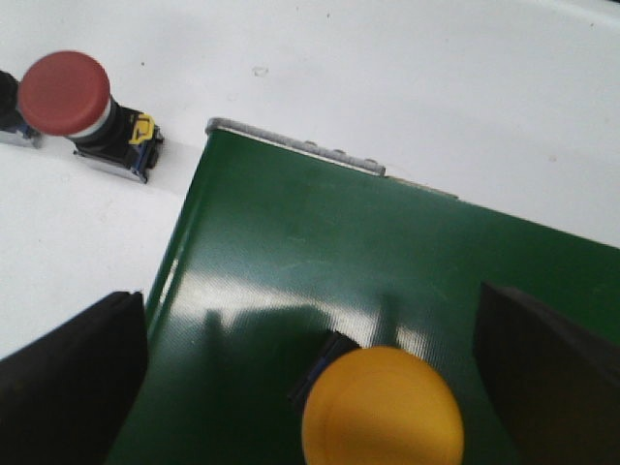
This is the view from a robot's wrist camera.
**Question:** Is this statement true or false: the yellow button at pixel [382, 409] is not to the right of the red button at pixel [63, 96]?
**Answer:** false

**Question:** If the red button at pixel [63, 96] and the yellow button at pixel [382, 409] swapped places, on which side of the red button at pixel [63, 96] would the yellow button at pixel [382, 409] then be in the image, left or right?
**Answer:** left

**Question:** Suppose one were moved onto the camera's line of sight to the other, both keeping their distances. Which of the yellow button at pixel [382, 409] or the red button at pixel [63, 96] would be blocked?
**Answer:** the red button

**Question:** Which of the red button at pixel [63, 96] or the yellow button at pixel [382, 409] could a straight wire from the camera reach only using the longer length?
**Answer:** the red button

